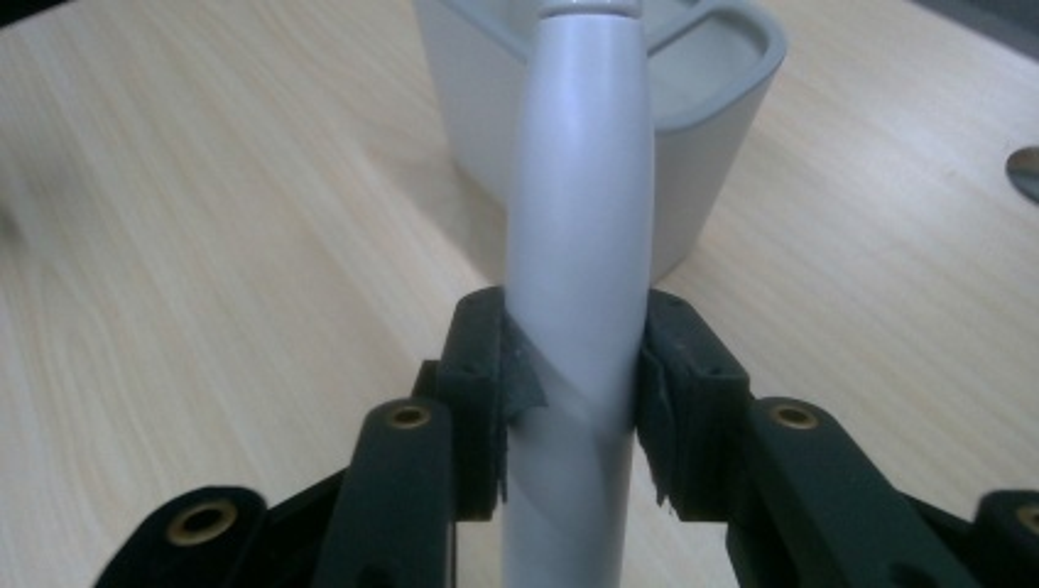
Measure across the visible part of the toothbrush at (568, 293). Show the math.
Actual size ≈ 2.3 cm
Edges: (505, 291), (645, 296)
Apparent size = sqrt((645 - 505)^2 + (296 - 291)^2) = 140 px
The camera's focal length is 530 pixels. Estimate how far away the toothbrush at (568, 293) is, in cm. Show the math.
Depth = focal length * actual size / apparent size = 530 * 2.3 / 140 = 8.7 cm
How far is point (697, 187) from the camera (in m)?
0.204
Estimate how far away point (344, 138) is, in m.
0.320
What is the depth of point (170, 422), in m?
0.241
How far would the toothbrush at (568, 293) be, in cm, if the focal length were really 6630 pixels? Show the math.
Depth = focal length * actual size / apparent size = 6630 * 2.3 / 140 = 108.9 cm
